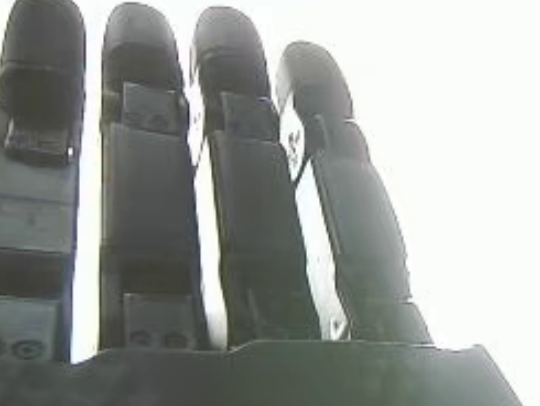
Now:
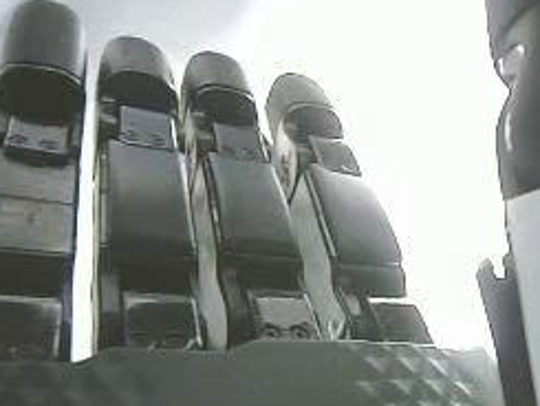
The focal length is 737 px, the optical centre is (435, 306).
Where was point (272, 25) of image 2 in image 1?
out of view
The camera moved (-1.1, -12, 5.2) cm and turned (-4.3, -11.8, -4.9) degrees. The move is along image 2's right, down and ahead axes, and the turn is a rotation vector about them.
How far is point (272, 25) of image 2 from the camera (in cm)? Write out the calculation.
In image 1: out of view, so can't triangulate
Depth by eye ≈ 45.4 cm
